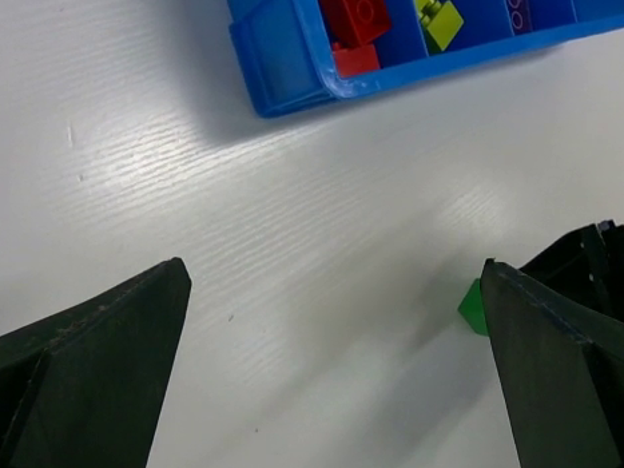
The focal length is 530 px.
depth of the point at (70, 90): 25.5cm
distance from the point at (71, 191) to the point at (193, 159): 6.1cm
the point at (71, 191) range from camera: 25.7cm
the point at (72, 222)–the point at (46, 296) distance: 3.6cm
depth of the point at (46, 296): 25.3cm
